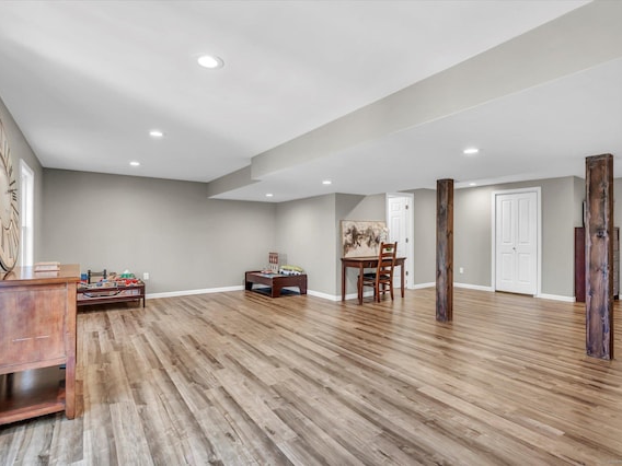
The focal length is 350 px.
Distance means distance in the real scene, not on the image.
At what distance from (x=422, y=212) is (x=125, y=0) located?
6.94 metres

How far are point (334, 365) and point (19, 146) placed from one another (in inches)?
156

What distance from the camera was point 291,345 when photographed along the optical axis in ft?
12.5

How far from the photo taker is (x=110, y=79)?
249cm

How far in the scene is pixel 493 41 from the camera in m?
2.01

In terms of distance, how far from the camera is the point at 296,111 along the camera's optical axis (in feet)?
10.2

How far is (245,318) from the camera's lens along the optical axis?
5011mm

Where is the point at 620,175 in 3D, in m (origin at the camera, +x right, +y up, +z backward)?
(5.44, 1.01, -6.11)

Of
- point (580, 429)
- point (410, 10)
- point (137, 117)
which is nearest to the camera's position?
point (410, 10)

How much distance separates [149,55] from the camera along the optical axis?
2.15 m

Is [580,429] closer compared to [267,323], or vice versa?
[580,429]

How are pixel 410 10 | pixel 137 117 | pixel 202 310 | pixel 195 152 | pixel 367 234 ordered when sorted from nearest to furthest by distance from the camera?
pixel 410 10, pixel 137 117, pixel 195 152, pixel 202 310, pixel 367 234

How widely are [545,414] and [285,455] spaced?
175 centimetres

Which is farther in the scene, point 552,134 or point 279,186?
point 279,186

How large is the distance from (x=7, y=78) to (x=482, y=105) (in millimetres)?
3283

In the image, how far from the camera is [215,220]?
739 centimetres

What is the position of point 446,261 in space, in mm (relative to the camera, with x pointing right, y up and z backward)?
(1894, -407, -4867)

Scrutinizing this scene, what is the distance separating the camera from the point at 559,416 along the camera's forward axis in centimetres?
227

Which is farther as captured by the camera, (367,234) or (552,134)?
(367,234)

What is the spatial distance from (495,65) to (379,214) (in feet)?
17.1

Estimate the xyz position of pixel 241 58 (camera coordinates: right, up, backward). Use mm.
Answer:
(-439, 1101, -2192)

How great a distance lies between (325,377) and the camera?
9.54ft

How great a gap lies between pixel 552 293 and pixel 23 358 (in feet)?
24.2
